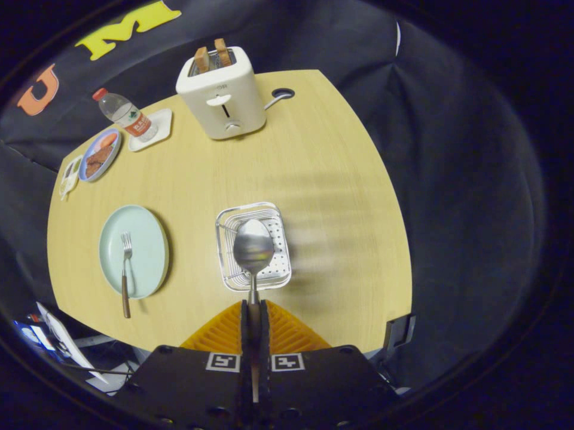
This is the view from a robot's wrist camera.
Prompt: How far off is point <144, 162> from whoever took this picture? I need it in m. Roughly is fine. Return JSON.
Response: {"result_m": 0.35}

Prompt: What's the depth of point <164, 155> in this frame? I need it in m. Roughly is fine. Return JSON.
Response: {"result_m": 0.35}

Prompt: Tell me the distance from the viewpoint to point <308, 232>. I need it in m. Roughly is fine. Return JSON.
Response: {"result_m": 0.30}

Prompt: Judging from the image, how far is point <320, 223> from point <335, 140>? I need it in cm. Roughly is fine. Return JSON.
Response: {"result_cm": 20}

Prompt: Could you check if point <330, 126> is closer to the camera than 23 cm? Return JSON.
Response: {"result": false}

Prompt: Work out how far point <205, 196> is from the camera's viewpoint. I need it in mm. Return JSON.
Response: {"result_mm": 323}

